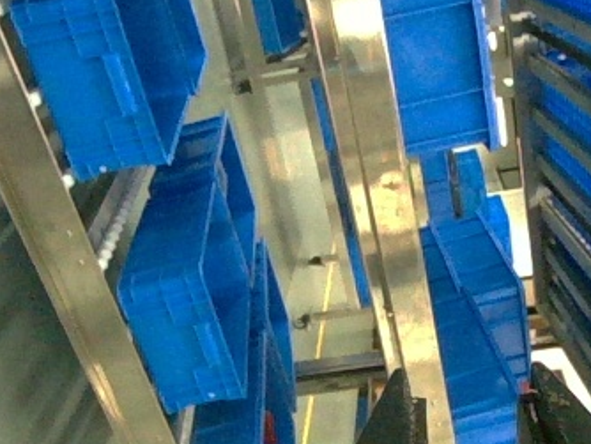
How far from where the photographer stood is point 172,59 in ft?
5.477

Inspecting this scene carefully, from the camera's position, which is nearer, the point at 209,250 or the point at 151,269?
the point at 151,269

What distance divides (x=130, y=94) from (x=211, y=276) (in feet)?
2.361

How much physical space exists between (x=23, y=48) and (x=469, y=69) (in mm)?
713

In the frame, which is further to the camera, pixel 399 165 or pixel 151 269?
pixel 151 269

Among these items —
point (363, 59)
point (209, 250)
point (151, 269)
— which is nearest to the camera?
point (363, 59)

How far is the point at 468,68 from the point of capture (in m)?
1.113

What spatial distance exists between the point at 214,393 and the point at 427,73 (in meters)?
0.780

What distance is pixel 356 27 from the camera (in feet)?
3.352

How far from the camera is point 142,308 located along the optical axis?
139.1 centimetres

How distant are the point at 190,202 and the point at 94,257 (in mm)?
601

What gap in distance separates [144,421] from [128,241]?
0.406 metres

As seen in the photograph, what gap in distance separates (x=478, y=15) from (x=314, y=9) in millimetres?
257

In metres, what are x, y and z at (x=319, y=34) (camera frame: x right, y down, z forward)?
(0.033, -0.254, 0.965)

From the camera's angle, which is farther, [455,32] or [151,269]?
[151,269]

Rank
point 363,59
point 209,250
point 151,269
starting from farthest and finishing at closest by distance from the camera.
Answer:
1. point 209,250
2. point 151,269
3. point 363,59

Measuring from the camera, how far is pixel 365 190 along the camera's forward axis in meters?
1.047

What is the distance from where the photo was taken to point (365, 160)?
1.062 meters

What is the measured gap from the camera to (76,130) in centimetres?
127.6

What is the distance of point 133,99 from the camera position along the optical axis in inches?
49.53

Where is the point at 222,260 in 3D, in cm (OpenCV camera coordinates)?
(-18.8, 10.3, 190.9)

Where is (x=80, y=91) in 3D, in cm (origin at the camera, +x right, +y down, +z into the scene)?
(-35.5, -21.9, 124.5)

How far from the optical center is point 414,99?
113.2 cm
